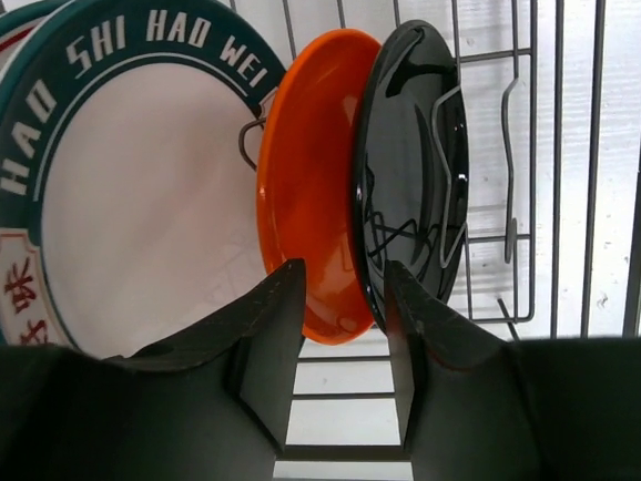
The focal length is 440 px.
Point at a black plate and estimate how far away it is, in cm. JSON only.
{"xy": [397, 167], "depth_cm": 17.4}
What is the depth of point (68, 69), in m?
0.136
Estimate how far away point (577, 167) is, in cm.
27.2
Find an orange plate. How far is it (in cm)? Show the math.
Position in the image: (304, 165)
Endpoints: (313, 339), (320, 35)
Size in the image = sqrt((320 - 313)**2 + (339 - 35)**2) = 304 px
Actual size ~ 12.4 cm
Distance = focal length * actual size / size in the image = 440 * 12.4 / 304 = 17.9 cm
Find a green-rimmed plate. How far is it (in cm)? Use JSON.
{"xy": [129, 93], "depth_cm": 16.5}
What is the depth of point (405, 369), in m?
0.085
